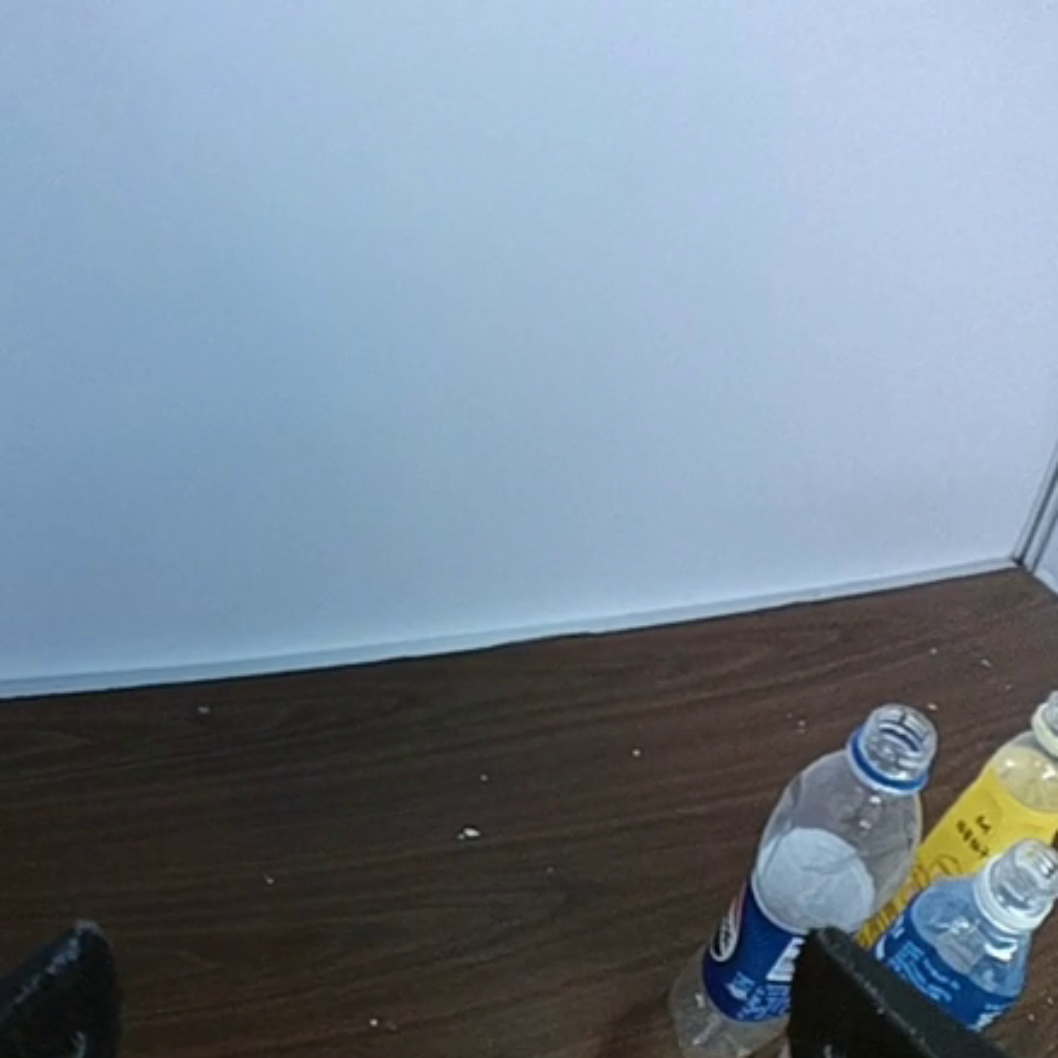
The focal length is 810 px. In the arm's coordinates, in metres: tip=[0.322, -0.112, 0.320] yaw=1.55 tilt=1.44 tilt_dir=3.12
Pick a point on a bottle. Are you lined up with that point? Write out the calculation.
Bottle: at (841, 834)
Going straight down, the gripper lands: below the picture
Offset right in the picture ~ 0.148 m
Offset up in the picture ~ 0.121 m
Picture right, in the arm's axes = (cos(yaw), sin(yaw)) = (cos(1.55), sin(1.55)) = (0.021, 1.000)
Picture up, in the arm's axes = (-sin(yaw), cos(yaw)) = (-1.000, 0.021)
Move = offset right * picture right + offset up * picture up = 0.148 * (0.021, 1.000) + 0.121 * (-1.000, 0.021) = (-0.118, 0.151) m
Goal = tip + move = (0.322, -0.112) + (-0.118, 0.151) = (0.204, 0.039) m
Length of the move = sqrt((-0.118)**2 + 0.151**2) = 0.192 m
Lined up (within 0.02 m)? 0.192 >= 0.02, so no
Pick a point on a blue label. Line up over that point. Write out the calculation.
Blue label: at (750, 960)
Going straight down, the gripper lands: below the picture
Offset right in the picture ~ 0.135 m
Offset up in the picture ~ 0.117 m
Picture right, in the arm's axes = (cos(yaw), sin(yaw)) = (cos(1.55), sin(1.55)) = (0.021, 1.000)
Picture up, in the arm's axes = (-sin(yaw), cos(yaw)) = (-1.000, 0.021)
Move = offset right * picture right + offset up * picture up = 0.135 * (0.021, 1.000) + 0.117 * (-1.000, 0.021) = (-0.114, 0.137) m
Goal = tip + move = (0.322, -0.112) + (-0.114, 0.137) = (0.208, 0.025) m
Length of the move = sqrt((-0.114)**2 + 0.137**2) = 0.178 m
Lined up to begin with (within 0.02 m)? 0.178 >= 0.02, so no
